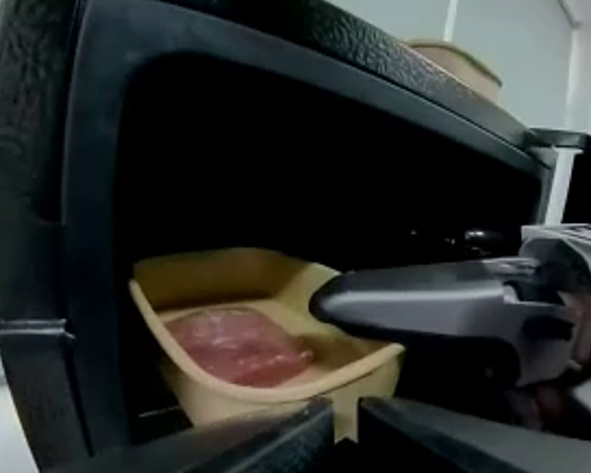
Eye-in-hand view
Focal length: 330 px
Q1. Give the depth of the point at (353, 46) relative to the camera. (Unit: cm) Answer in JSON.
A1. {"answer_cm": 11.2}

Q2. The point at (77, 218) — depth in cm? Answer in JSON.
A2. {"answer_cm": 8.2}

Q3. I want the one farther from the camera, the point at (64, 248) or the point at (363, 37). Answer in JSON.
A3. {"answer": "point at (363, 37)"}

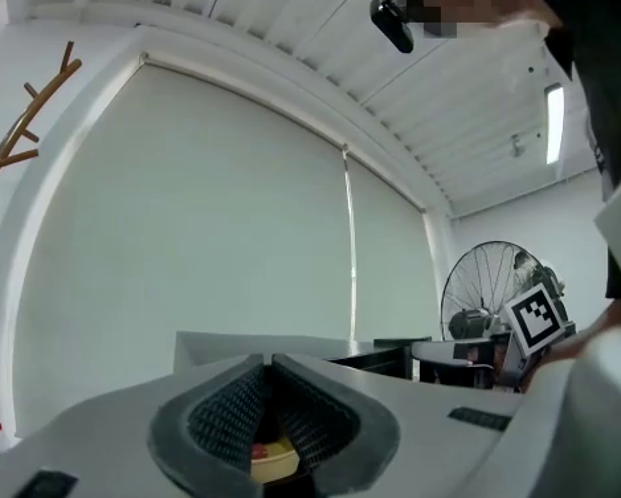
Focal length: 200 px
Q4. Give the depth of the point at (272, 237) relative to the camera. (Unit: cm) Answer in JSON.
A4. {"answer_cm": 102.1}

Q5. The point at (427, 288) — depth in cm? Answer in JSON.
A5. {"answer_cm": 223.0}

Q6. I want the one farther from the camera, the point at (209, 123) or the point at (427, 195). Answer in JSON.
A6. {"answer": "point at (427, 195)"}

